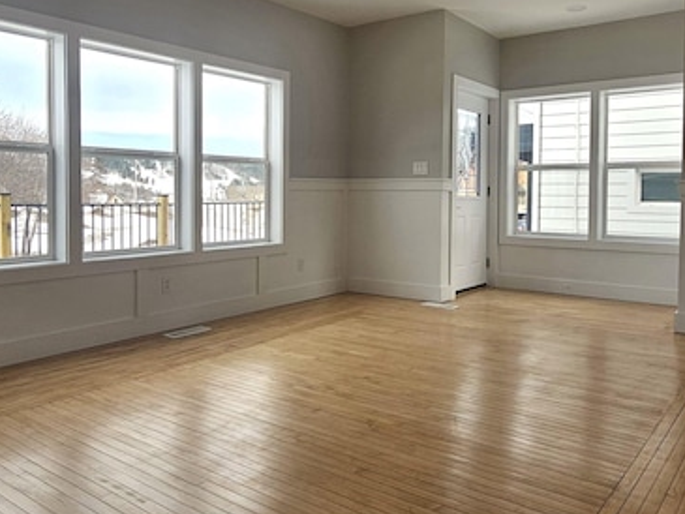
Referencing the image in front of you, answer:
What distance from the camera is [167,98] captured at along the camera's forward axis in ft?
15.5

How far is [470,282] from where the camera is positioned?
6395 mm

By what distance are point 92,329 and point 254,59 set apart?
267cm

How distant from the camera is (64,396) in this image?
329 centimetres

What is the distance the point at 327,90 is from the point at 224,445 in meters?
4.21

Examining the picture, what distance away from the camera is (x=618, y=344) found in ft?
13.6

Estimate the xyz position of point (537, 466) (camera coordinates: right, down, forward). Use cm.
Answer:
(80, 85, 239)

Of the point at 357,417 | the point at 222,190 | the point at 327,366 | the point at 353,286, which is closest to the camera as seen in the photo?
the point at 357,417

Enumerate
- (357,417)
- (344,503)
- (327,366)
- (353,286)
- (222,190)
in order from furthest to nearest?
(353,286)
(222,190)
(327,366)
(357,417)
(344,503)

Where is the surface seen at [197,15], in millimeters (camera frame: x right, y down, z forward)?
(-1192, -2011, 4693)

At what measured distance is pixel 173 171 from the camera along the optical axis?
4804mm

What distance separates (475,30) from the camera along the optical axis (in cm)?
590

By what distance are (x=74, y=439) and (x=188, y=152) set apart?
2631 millimetres

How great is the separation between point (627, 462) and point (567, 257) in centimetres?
402

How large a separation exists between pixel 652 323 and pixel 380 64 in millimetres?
3593

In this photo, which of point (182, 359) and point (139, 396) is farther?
point (182, 359)

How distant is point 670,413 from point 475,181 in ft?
12.7

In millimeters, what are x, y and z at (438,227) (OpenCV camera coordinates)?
(959, -303, 5657)

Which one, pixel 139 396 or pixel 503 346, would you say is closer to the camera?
pixel 139 396

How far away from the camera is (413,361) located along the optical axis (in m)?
3.83

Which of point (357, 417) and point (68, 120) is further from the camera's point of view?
point (68, 120)

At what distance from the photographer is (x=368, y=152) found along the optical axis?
611 centimetres

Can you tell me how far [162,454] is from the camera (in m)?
2.59
